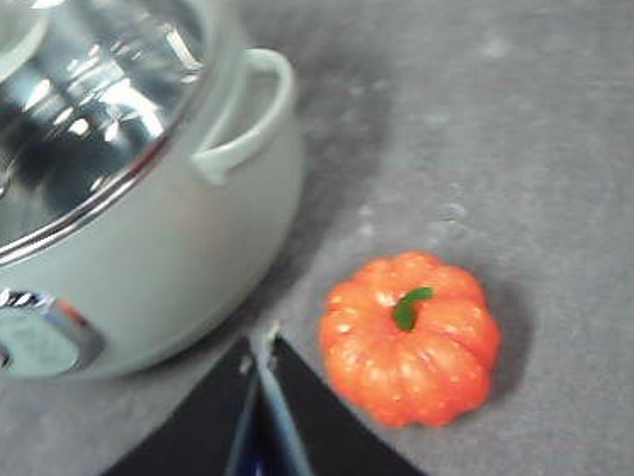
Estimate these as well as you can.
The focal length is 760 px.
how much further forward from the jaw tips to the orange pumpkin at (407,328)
about 7.1 inches

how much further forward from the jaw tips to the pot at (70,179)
about 15.6 inches

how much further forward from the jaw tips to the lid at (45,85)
about 15.4 inches

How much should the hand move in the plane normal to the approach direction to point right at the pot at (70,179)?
5.2 inches left; 4.1 inches down

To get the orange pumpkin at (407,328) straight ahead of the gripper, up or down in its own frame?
down

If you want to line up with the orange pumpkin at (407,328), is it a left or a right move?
right

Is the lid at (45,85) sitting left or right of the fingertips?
left

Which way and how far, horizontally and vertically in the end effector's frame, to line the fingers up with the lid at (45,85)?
5.6 inches left; 1.5 inches down

